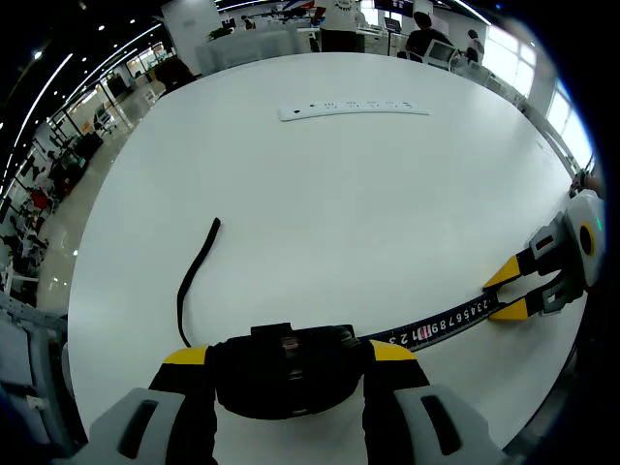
For the spot at (459, 281) versus the dark tape measure at (281, 372), the deeper object is the spot at (459, 281).
For the spot at (185, 128) versus the spot at (450, 186), the deeper object is the spot at (185, 128).
For the spot at (259, 112) versus the spot at (249, 254), the deeper object is the spot at (259, 112).
From the viewpoint of this photo, the spot at (293, 158) is 24.4cm away.
By my estimate, the spot at (356, 149) is 24.1cm from the camera.
The vector from the spot at (450, 186) to the dark tape measure at (281, 372) has a length of 27.6cm.
